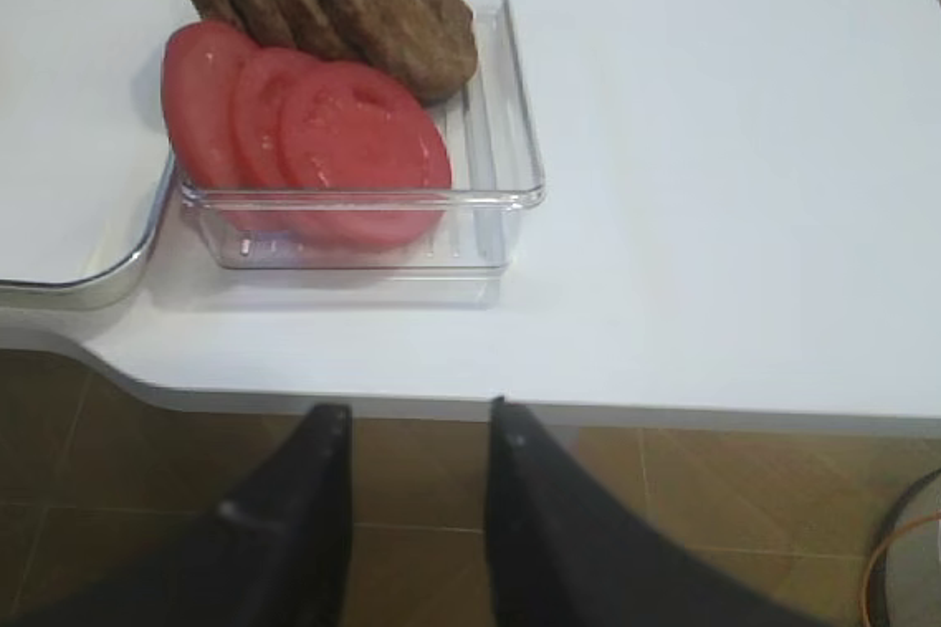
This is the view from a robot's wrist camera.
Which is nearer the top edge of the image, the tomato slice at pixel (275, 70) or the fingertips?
The tomato slice at pixel (275, 70).

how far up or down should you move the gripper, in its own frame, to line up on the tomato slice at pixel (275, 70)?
Up 34 mm.

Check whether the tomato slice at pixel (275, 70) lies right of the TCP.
No.

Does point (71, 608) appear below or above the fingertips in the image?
Below.

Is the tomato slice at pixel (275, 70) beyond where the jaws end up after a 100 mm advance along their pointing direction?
Yes.

